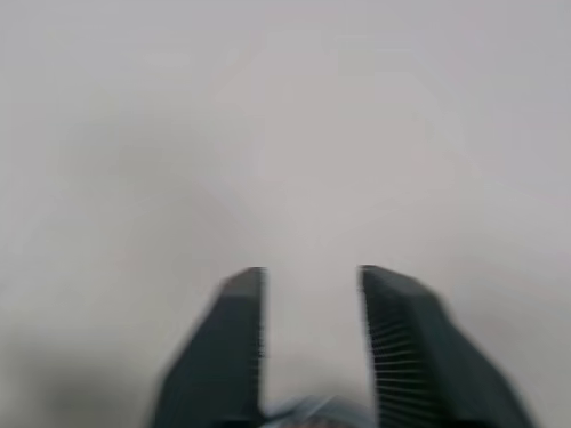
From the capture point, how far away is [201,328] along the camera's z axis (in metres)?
0.071

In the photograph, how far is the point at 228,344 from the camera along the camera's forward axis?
67 mm

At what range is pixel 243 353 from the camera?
66 mm

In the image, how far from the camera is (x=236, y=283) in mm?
86

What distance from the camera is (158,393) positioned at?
6.3 cm

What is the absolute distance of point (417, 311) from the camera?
75 mm

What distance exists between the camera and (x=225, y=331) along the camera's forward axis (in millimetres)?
70

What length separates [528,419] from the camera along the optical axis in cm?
6.4
